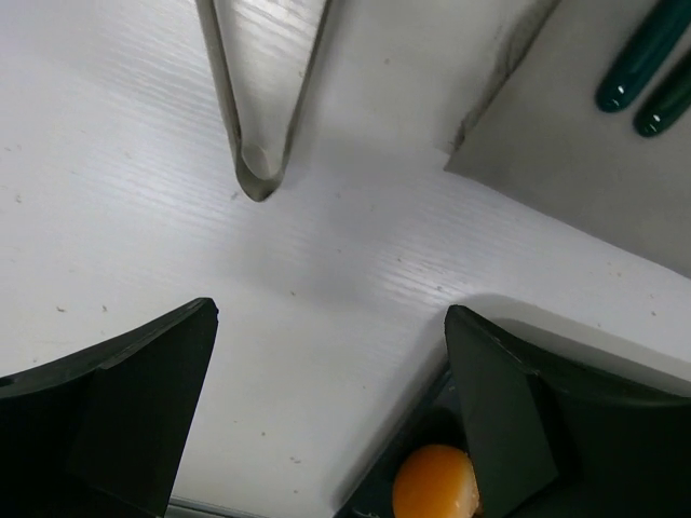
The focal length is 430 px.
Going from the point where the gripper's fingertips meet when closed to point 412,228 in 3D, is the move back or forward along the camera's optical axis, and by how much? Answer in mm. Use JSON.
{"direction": "forward", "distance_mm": 70}

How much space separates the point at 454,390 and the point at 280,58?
8.60 inches

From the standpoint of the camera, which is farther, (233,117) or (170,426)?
(233,117)

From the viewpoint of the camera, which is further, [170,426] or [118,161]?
[118,161]

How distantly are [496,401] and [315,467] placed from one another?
0.26 metres

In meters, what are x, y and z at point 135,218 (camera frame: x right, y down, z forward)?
(-0.107, -0.023, 0.214)

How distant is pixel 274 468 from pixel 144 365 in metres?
0.26

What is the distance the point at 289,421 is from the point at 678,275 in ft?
0.83

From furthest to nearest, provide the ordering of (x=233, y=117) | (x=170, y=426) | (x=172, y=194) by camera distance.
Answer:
(x=172, y=194)
(x=233, y=117)
(x=170, y=426)

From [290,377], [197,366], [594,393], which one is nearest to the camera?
[594,393]

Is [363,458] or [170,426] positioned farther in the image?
[363,458]

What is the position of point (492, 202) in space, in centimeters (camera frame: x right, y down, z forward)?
(7.4, -3.0, 21.2)

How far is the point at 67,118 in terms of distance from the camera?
18.9 cm

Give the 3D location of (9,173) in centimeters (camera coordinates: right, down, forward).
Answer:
(-16.2, -4.3, 20.2)

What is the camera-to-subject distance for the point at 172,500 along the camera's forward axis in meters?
0.34

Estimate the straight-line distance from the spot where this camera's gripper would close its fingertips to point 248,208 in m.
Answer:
0.09

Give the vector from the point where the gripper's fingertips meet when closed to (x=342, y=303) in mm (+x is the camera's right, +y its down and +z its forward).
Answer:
(5, 7, 93)

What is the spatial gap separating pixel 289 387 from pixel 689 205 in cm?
24.1

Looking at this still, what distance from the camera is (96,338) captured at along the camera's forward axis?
25.3cm

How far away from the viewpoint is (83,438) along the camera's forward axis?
0.08 m

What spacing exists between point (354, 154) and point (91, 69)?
4.69 inches

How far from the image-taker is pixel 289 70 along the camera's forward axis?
180 millimetres

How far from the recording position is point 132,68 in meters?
0.18

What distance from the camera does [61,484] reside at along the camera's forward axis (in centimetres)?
7.2

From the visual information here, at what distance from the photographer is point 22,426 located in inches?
2.48

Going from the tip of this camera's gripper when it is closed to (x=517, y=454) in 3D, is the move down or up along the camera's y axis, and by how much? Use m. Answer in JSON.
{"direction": "down", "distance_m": 0.023}

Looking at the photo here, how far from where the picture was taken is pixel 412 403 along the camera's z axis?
284 mm
